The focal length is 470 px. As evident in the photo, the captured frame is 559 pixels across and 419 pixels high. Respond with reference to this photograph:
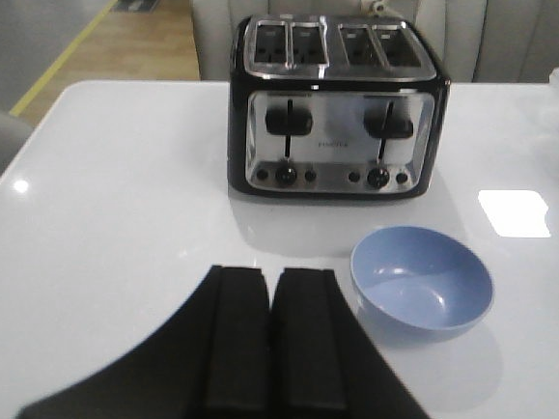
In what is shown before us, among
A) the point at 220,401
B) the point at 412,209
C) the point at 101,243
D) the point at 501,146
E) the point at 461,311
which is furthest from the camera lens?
the point at 501,146

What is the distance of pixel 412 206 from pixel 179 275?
0.313 meters

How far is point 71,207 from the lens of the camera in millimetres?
605

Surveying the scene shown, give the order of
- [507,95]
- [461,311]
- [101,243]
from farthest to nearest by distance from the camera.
[507,95], [101,243], [461,311]

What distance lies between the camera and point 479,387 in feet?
1.428

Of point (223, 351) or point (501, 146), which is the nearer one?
point (223, 351)

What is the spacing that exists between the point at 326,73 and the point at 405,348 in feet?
0.988

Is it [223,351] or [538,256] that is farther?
[538,256]

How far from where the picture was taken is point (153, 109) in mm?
800

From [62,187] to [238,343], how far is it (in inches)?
24.39

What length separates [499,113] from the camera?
0.821 metres

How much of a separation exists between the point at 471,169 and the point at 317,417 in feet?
2.248

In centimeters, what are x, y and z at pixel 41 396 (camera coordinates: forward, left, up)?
(41.1, 20.3, -16.0)

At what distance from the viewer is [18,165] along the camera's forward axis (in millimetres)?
669

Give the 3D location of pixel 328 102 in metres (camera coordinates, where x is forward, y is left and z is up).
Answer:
(0.530, -0.055, 0.120)

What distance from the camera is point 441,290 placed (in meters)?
0.503

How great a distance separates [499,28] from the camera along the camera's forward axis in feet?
4.180

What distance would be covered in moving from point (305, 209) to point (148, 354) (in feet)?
1.770

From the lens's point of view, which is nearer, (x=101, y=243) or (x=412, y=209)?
(x=101, y=243)

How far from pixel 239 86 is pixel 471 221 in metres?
0.335

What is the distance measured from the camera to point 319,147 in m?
0.571

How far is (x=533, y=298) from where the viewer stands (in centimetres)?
51.4

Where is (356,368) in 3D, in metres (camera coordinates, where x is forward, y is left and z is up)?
(0.081, -0.013, -0.027)
